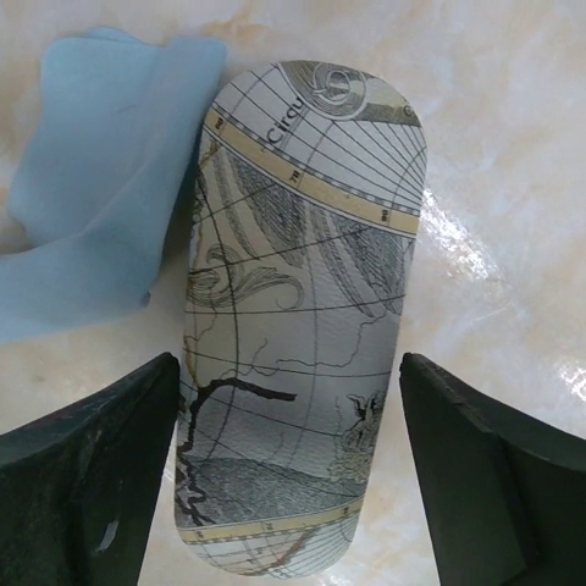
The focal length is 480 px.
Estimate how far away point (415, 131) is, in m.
0.122
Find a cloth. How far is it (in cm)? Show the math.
Position in the image: (105, 159)
Edges: (15, 339), (123, 31)
Span in pixels = √((123 − 15)² + (339 − 31)²) = 326 px
Actual span ≈ 9.6 cm
Depth = focal length × actual span / span in pixels = 480 × 9.6 / 326 = 14.1 cm
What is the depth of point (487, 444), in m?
0.084
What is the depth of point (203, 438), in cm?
12.8
